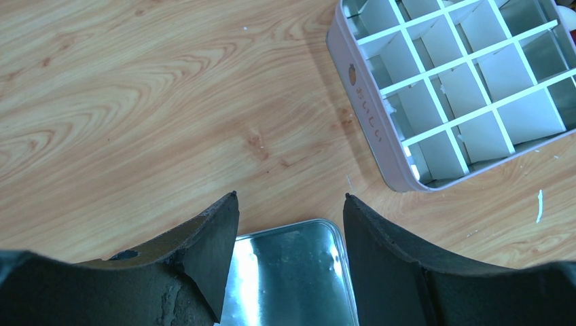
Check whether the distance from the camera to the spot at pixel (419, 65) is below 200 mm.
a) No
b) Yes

a)

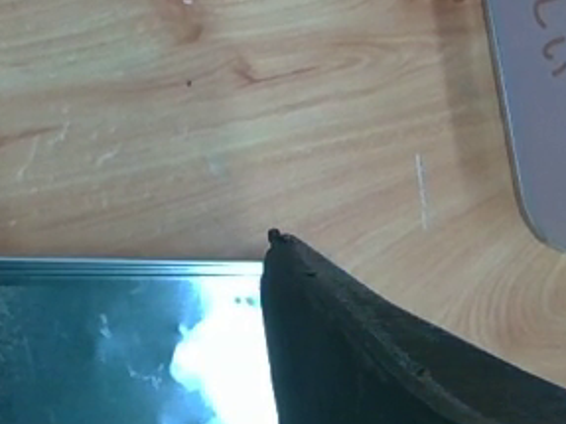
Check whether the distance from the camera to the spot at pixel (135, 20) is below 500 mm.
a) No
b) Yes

b)

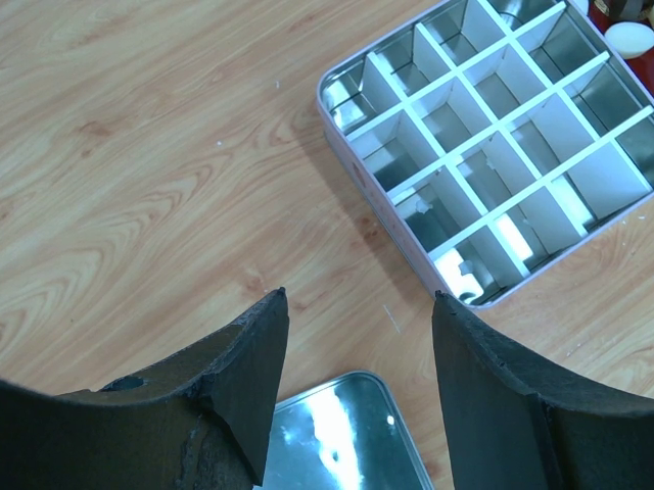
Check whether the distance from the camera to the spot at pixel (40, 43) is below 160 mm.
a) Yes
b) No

b)

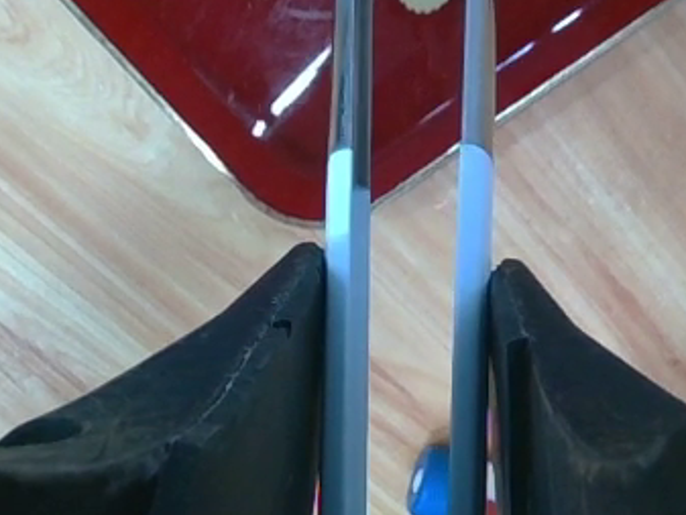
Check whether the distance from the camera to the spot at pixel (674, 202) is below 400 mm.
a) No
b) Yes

b)

